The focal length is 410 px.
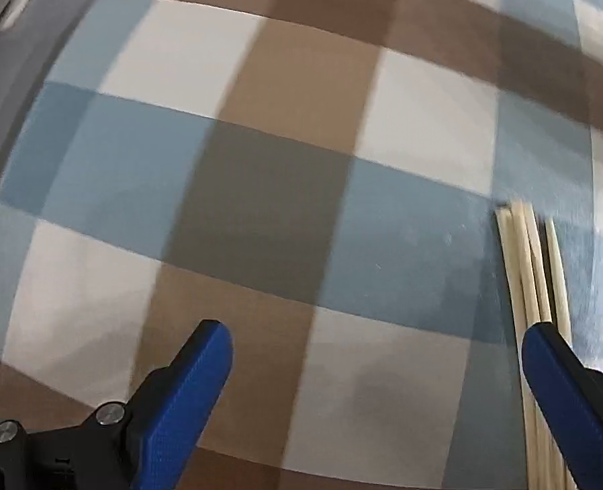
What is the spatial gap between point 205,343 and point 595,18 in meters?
0.319

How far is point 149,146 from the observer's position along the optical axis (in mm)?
165

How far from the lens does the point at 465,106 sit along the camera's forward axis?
179 millimetres

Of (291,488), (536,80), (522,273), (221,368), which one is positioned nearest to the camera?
(221,368)

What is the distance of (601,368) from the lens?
151 mm

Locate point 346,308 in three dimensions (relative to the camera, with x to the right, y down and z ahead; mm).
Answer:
(17, 24, 154)

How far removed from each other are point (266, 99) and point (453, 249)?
0.102m

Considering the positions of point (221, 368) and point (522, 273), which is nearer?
point (221, 368)

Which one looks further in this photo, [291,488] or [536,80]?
[536,80]

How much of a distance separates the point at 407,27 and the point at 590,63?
12.7 cm

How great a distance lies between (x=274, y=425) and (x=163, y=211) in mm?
91

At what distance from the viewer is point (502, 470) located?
140 millimetres

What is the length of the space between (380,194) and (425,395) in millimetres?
82

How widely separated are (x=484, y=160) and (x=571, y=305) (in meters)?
0.079

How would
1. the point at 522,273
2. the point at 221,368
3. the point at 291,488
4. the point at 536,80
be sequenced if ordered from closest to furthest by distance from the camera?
1. the point at 221,368
2. the point at 291,488
3. the point at 522,273
4. the point at 536,80

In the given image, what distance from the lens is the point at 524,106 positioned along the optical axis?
0.597 ft

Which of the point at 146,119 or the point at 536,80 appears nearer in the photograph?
the point at 146,119

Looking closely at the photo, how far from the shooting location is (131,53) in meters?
0.175

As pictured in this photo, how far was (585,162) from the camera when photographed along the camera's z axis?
0.177m

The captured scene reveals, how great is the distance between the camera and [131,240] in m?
0.155

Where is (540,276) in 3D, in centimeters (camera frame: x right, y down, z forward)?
(10.2, 1.5, 15.7)

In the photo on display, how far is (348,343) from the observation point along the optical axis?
151mm

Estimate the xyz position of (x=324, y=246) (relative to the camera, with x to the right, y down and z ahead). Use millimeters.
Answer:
(9, 1, 159)
